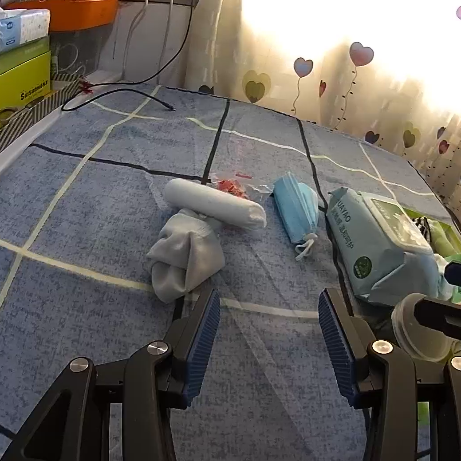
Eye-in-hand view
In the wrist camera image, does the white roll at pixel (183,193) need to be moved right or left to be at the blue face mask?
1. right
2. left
1
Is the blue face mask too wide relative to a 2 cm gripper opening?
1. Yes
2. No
1
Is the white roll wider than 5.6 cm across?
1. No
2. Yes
1
